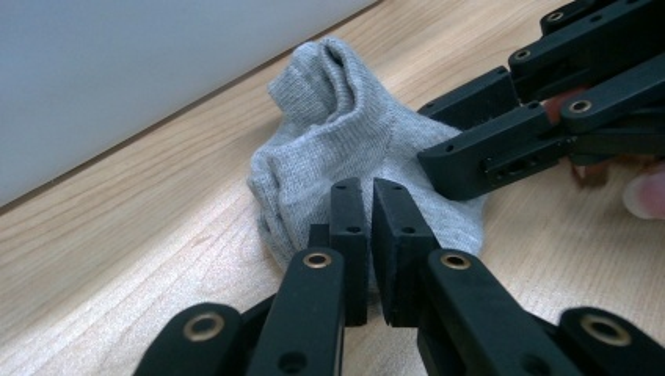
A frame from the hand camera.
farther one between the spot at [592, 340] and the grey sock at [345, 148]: the grey sock at [345, 148]
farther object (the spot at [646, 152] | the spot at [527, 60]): the spot at [527, 60]
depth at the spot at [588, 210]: 14.2 cm
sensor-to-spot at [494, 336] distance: 4.5 cm
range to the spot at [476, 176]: 10.4 cm
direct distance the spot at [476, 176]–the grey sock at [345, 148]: 4.1 cm
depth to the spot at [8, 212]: 11.4 cm
